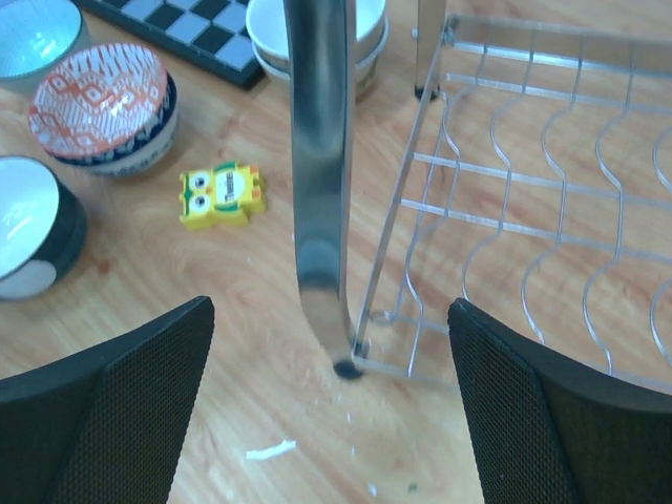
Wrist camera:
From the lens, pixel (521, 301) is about 0.328 m away.
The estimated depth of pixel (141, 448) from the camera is 0.101 m.
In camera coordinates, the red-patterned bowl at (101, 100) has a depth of 0.414 m.
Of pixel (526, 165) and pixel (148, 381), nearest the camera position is pixel (148, 381).
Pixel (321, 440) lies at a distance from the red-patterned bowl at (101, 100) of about 0.353 m.
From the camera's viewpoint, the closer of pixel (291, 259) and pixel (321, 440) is pixel (321, 440).
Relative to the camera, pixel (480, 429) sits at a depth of 0.114 m.
